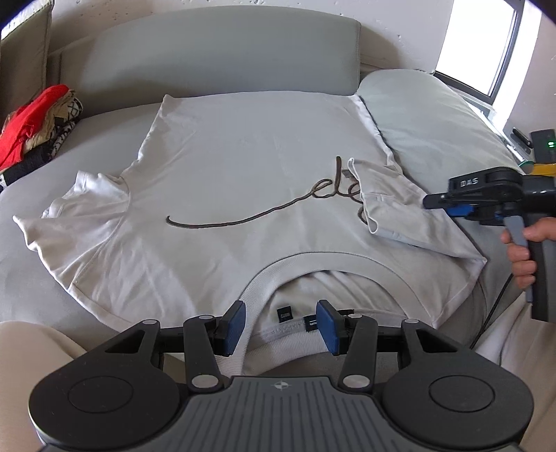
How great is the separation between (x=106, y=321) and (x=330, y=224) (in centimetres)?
21.8

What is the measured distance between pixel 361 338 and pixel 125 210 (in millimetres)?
267

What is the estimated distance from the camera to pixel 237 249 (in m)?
0.225

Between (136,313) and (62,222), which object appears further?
(62,222)

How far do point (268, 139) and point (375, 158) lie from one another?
171 millimetres

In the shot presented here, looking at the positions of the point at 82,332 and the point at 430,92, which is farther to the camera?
the point at 430,92

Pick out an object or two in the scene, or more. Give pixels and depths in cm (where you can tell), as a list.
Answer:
- grey backrest cushion (215, 52): 48.4 cm
- grey sofa seat (21, 250)
- ribbed collar (257, 289): 19.0 cm

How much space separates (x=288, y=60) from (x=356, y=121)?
24.4cm

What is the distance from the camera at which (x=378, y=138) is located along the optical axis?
0.418m

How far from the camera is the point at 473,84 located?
74.5 cm

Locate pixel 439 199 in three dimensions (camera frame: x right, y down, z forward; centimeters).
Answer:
(17.5, -4.9, 25.3)

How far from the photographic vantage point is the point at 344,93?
56.7cm

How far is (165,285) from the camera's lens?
0.190 metres

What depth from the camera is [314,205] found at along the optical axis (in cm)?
28.1

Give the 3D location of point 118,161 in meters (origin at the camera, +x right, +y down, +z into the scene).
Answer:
(-0.256, -0.127, 0.332)

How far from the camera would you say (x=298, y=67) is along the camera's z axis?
1.723ft

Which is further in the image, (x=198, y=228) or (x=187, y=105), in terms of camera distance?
(x=187, y=105)

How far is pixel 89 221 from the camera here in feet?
0.752
